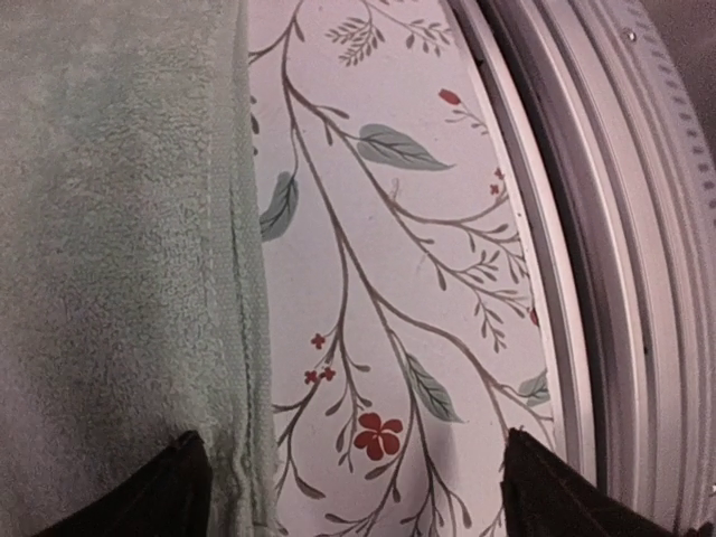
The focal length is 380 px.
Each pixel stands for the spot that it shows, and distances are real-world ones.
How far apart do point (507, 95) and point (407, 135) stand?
0.065m

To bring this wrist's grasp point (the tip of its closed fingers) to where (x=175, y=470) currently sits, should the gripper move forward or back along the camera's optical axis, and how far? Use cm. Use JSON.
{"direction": "back", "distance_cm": 2.0}

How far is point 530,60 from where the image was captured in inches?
5.87

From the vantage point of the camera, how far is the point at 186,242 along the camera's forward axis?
0.337 feet

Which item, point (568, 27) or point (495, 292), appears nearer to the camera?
point (495, 292)

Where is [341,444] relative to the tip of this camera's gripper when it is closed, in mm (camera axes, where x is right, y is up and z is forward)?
(-4, -4, 15)

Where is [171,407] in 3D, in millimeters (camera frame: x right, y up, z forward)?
(-52, -41, 95)

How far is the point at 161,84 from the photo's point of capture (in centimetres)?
11.2

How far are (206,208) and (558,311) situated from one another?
12.8 cm

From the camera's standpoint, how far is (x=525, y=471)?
0.079 metres

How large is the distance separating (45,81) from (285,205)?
11.6 cm

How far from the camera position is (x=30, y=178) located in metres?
0.095

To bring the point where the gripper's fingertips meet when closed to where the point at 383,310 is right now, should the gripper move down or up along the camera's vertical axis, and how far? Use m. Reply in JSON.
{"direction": "up", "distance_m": 0.037}

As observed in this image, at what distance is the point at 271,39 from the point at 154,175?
65 millimetres

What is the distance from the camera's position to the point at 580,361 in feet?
0.427

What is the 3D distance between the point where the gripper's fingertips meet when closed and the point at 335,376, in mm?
26

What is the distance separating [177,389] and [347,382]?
5.0 centimetres

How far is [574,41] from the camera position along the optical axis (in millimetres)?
148

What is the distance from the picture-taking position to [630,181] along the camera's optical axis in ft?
0.464

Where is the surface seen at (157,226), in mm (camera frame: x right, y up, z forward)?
(-58, 11, 101)

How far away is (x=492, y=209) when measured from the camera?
127mm

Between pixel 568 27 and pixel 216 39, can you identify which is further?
pixel 568 27

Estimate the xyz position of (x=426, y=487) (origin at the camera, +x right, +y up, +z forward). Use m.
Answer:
(0.024, -0.075, 0.111)

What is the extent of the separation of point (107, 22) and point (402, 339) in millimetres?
168

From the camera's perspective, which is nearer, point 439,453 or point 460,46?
point 439,453
